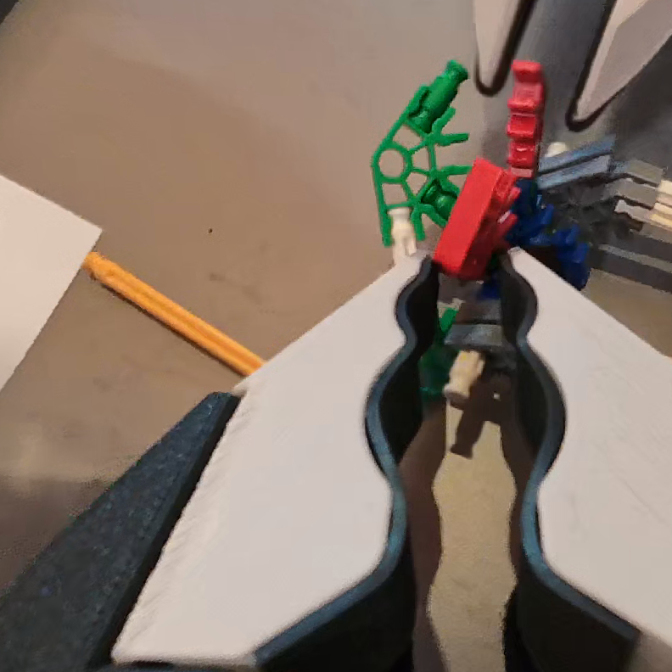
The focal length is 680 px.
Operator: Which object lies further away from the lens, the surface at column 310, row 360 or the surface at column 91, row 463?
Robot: the surface at column 91, row 463
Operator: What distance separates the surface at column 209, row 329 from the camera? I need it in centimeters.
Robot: 18.8 centimetres
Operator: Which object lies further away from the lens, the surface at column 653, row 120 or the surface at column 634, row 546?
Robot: the surface at column 653, row 120
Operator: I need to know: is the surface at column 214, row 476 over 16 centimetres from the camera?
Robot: no
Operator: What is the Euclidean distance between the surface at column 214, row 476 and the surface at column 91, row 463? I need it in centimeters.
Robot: 10.9 centimetres
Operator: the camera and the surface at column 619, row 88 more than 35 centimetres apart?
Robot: no
